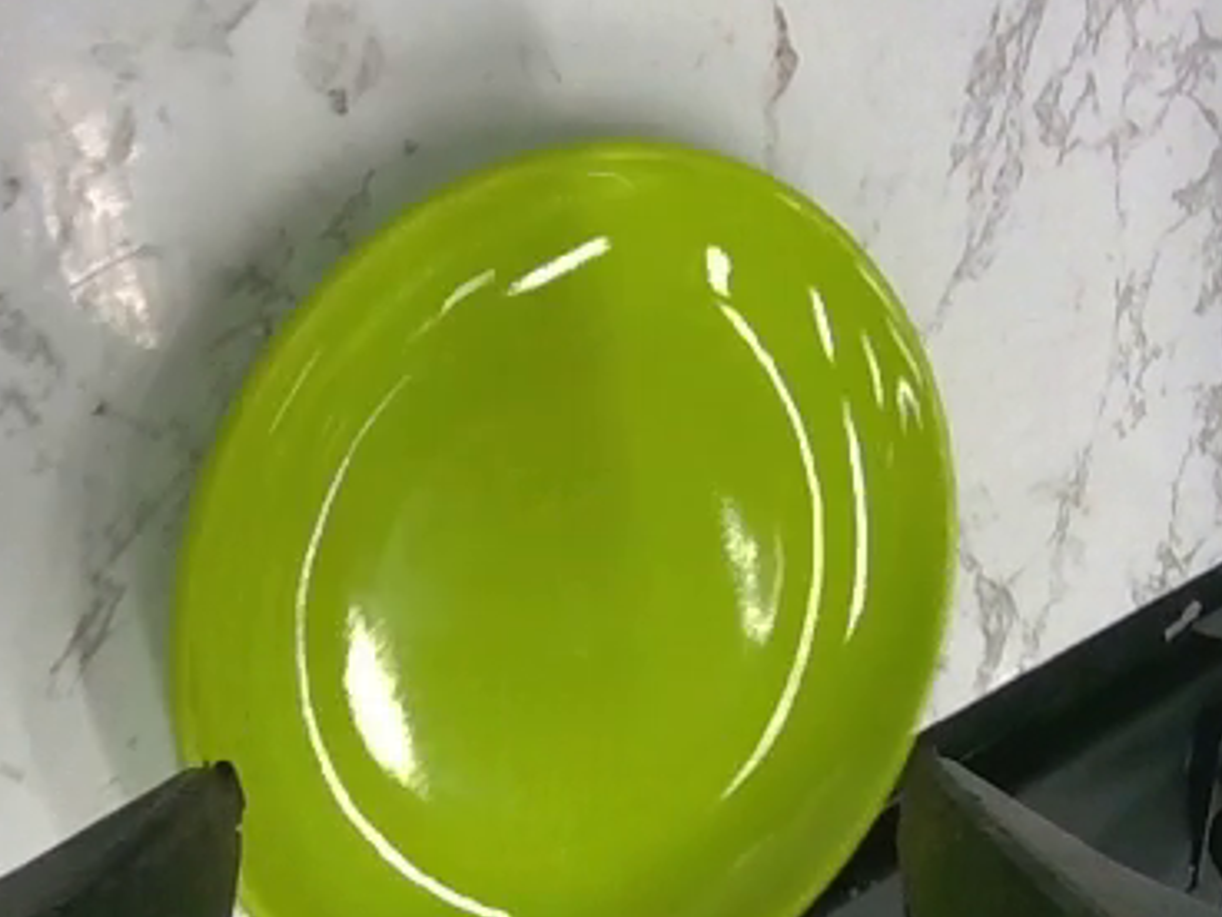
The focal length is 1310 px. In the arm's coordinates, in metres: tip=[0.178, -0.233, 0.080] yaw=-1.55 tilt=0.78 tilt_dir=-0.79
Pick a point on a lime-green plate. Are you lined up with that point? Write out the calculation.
Lime-green plate: at (562, 586)
Spot straight below the gripper: (317, 629)
Offset right in the picture: about 0.047 m
Offset up in the picture: about -0.003 m
Picture right, in the arm's axes = (cos(yaw), sin(yaw)) = (cos(-1.55), sin(-1.55)) = (0.021, -1.000)
Picture up, in the arm's axes = (-sin(yaw), cos(yaw)) = (1.000, 0.021)
Move = offset right * picture right + offset up * picture up = 0.047 * (0.021, -1.000) + (-0.003) * (1.000, 0.021) = (-0.002, -0.047) m
Target = tip + move = (0.178, -0.233) + (-0.002, -0.047) = (0.176, -0.280) m
Distance to move = sqrt((-0.002)^2 + (-0.047)^2) = 0.047 m
Lined up (within 0.02 m)? 0.047 >= 0.02, so no
